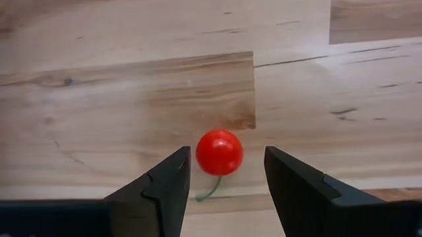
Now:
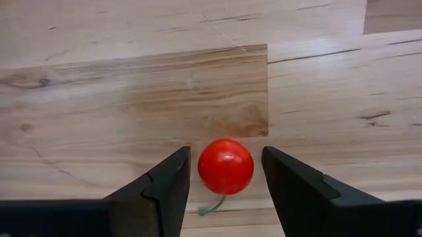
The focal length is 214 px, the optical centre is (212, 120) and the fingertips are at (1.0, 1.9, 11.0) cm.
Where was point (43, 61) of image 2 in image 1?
[69, 65]
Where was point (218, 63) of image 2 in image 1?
[213, 67]
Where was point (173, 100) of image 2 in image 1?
[174, 97]
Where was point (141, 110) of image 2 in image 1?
[148, 106]
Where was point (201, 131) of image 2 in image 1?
[198, 124]
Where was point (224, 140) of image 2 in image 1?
[218, 131]
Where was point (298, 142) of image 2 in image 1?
[281, 134]
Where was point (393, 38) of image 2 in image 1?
[352, 48]
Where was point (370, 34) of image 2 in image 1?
[334, 44]
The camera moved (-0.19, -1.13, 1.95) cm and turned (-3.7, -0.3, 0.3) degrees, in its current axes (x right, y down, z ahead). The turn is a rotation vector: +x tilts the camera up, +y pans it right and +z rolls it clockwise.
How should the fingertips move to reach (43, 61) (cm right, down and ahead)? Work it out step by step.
In image 1: (69, 65)
Lens distortion: small
Corrected for the turn = (69, 65) rotated by (3.7, 0.3, -0.3) degrees = (68, 51)
Disparity in x = 68 - 43 = 25 px
Pixels from centre = 68 - 212 = -144 px
Depth = (focal length · move right - pixels from centre · move ahead) / disparity = (214 · (-0.19) - (-144) · 1.95) / 25 = (-40.66 - (-280.8)) / 25 = 240.14 / 25 = 9.6 cm
Right of the camera = (x - centre x) · depth / focal length = (43 - 212) · 9.6 / 214 = -7.6 cm
Down from the camera = (y - centre y) · depth / focal length = (61 - 120) · 9.6 / 214 = -2.6 cm
From the fingertips = (right, down, depth) - fingertips = (-7.6, -2.6, 9.6) - (1.0, 1.9, 11.0) = (-8.6, -4.5, -1.4) cm
Between the fingers? no
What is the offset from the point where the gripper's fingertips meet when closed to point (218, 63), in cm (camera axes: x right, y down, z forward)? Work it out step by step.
In image 1: (213, 67)
Lens distortion: small
Corrected for the turn = (213, 67) rotated by (3.7, 0.3, -0.3) degrees = (214, 52)
Disparity in y = 52 - 63 = -11 px
Pixels from centre = 52 - 120 = -68 px
Depth = (focal length · move down - pixels from centre · move ahead) / disparity = (214 · (-1.13) - (-68) · 1.95) / (-11) = (-241.82 - (-132.6)) / (-11) = -109.22 / (-11) = 9.9 cm
Right of the camera = (x - centre x) · depth / focal length = (218 - 212) · 9.9 / 214 = 0.3 cm
Down from the camera = (y - centre y) · depth / focal length = (63 - 120) · 9.9 / 214 = -2.6 cm
From the fingertips = (right, down, depth) - fingertips = (0.3, -2.6, 9.9) - (1.0, 1.9, 11.0) = (-0.7, -4.5, -1.1) cm
Between the fingers? no
